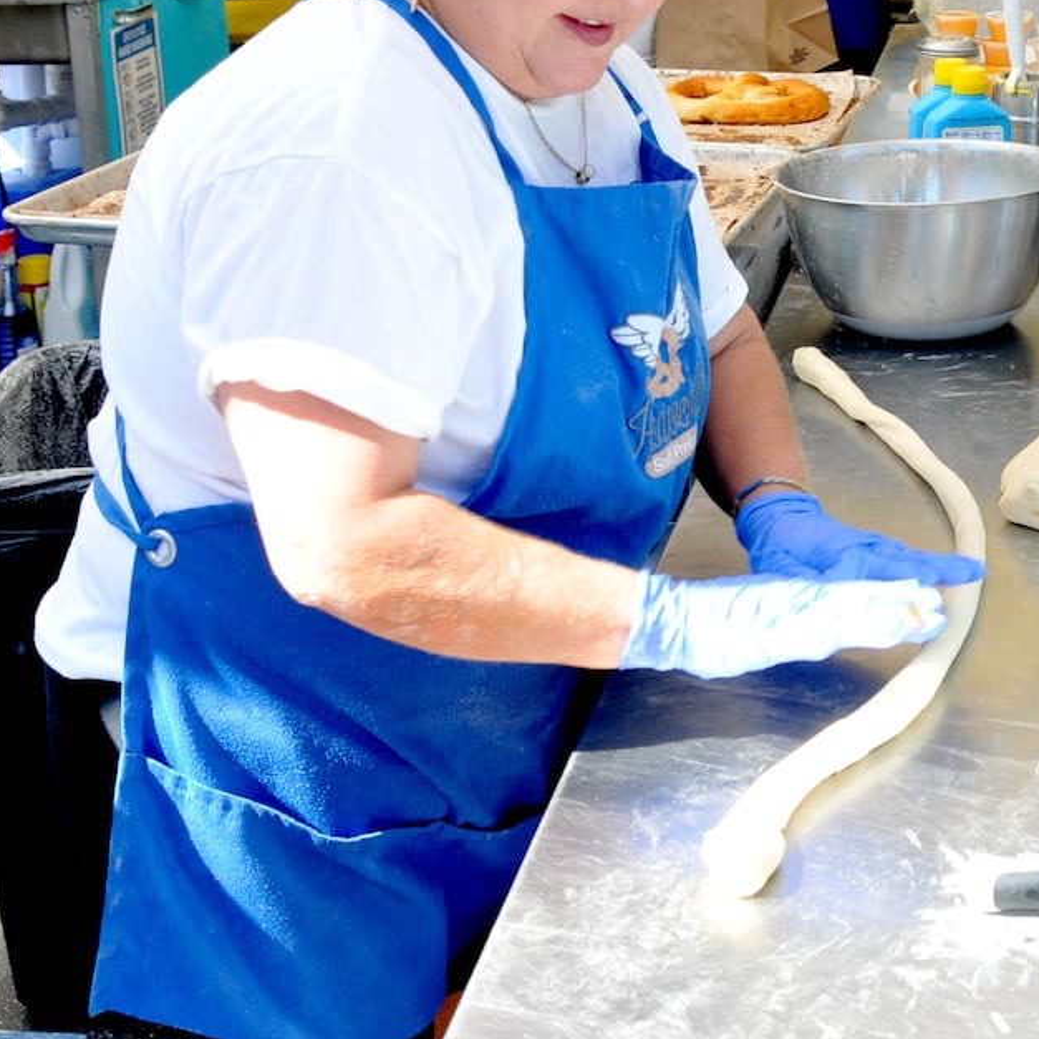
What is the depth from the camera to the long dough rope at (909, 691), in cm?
130.6
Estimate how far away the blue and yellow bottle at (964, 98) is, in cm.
247.7
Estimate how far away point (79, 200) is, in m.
2.922
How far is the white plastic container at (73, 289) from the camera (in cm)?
405.9
